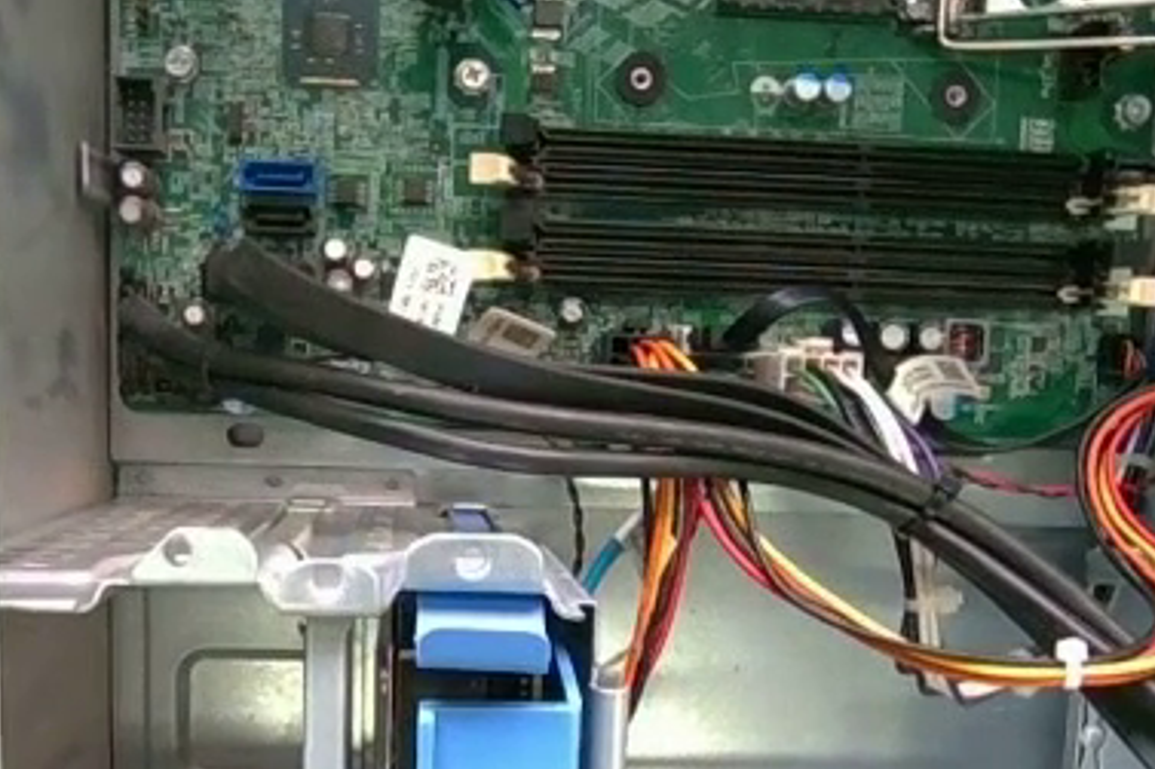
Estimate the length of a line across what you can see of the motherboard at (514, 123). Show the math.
Physical size ≈ 24.2 cm
Opposite edges: (115, 120), (1150, 130)
Apparent size = √((1150 − 115)² + (130 − 120)²) = 1035 px
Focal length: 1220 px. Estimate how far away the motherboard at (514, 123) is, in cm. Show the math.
Distance = focal length × physical size / apparent size = 1220 × 24.2 / 1035 = 28.5 cm
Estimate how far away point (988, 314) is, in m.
0.29
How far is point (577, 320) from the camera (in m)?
0.28
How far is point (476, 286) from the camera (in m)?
0.28
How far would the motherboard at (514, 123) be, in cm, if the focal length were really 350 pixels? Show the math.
Distance = focal length × physical size / apparent size = 350 × 24.2 / 1035 = 8.2 cm
